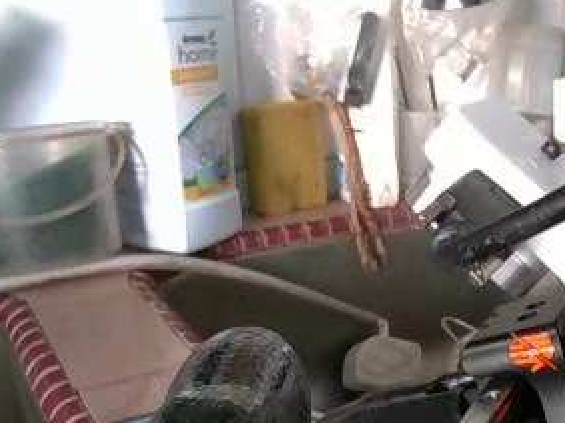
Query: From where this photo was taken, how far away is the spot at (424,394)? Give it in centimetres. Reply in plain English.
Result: 21.8 centimetres or so.
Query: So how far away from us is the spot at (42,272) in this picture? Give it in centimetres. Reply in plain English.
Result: Estimated at 53.4 centimetres.
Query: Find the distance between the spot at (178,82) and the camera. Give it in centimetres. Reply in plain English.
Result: Roughly 56.3 centimetres from the viewpoint.
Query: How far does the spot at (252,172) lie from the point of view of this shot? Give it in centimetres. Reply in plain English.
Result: 67.5 centimetres.
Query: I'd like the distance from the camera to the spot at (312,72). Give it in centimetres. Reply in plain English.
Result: Around 63.3 centimetres.
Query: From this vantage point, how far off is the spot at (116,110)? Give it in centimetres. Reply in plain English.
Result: It's roughly 58.2 centimetres from the lens.
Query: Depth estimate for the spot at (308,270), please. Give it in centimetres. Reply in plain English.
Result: Estimated at 64.0 centimetres.
